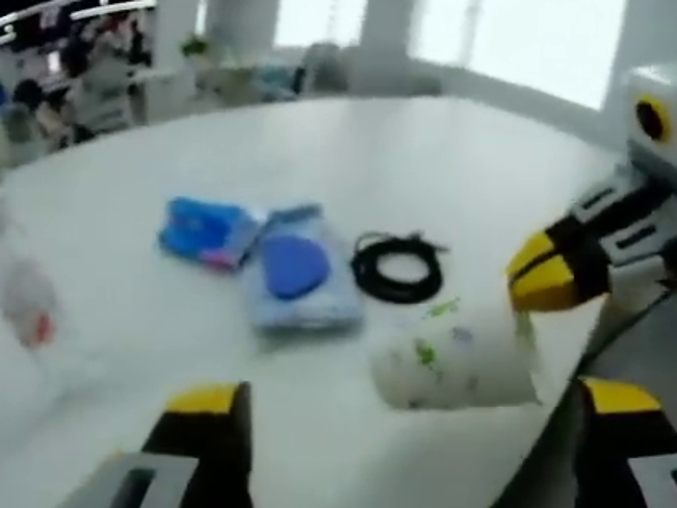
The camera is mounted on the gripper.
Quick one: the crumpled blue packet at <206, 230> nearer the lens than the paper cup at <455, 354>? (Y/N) N
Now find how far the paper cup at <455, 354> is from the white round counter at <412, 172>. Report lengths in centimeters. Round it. Around 58 cm.
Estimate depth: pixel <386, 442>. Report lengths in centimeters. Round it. Roughly 22 cm.
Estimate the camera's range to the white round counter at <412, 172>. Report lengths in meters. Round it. The depth is 0.68 m.
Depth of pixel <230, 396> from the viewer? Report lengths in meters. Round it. About 0.10 m from the camera.
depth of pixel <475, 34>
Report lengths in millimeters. About 2118 mm.
